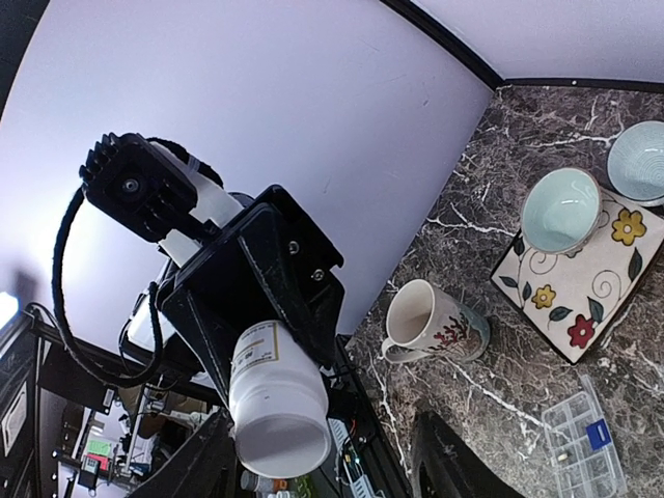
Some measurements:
(1) Need depth of the point at (x=523, y=142) from the camera. Report lengths in centimeters. Just the number.
Solution: 55.4
(2) Find the distance between the point at (x=239, y=274) and the point at (x=202, y=204). Report lengths in centimeters. Just the number.
Solution: 4.3
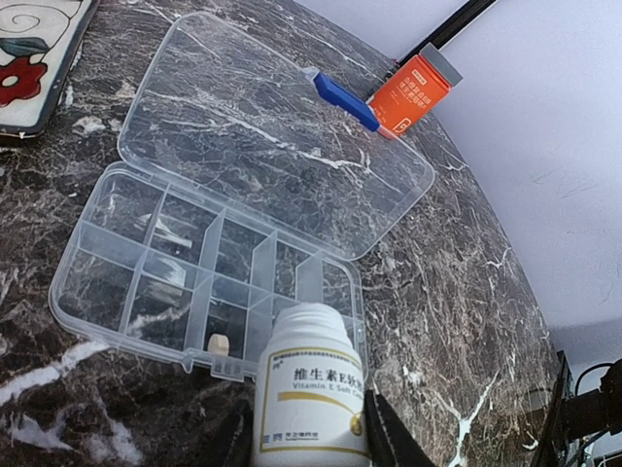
(3) Need depth of the point at (x=132, y=341) from the camera. Report lengths in centimeters. Just the number.
Solution: 8.7
(4) Find the distance between the point at (x=263, y=333) and the point at (x=555, y=411). Report lengths in centimeters. Just the number.
Solution: 44.0
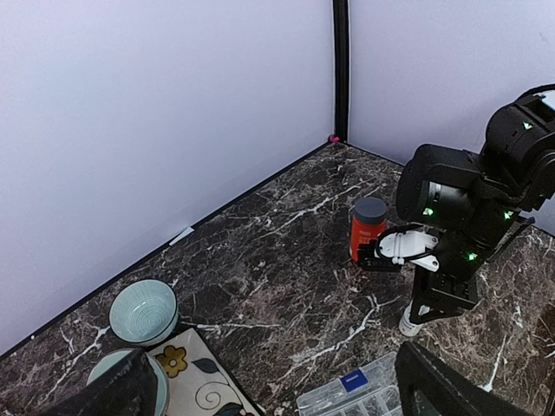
(5) Need depth of the point at (x=278, y=304) from the camera. Report lengths in centimeters. Just the number.
Solution: 44.8
(6) Find the distance between the point at (x=278, y=304) and the point at (x=337, y=301). Report lengths in centimeters. Just the number.
Solution: 9.2
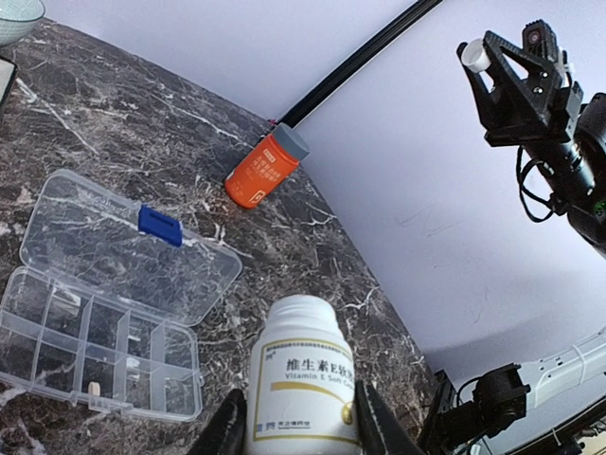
(7) Need depth of the point at (x=67, y=154) from the camera. Report lengths in centimeters. Just the number.
Solution: 22.8
(8) Find the distance between the point at (x=130, y=288) and the point at (x=381, y=127). Report lengths in centimeters. Just the number.
Solution: 69.1
